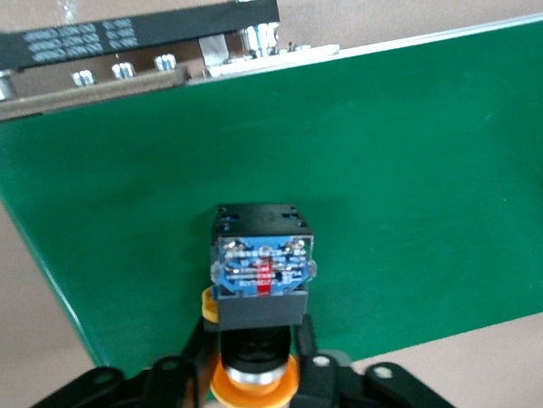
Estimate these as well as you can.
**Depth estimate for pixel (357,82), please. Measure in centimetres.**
12.8 cm

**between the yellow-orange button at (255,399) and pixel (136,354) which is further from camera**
pixel (136,354)

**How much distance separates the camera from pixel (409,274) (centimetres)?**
16.6 cm

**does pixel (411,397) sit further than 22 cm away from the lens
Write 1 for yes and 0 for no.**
0

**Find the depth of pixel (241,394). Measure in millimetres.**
138 mm

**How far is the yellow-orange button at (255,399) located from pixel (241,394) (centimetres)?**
0.6 cm

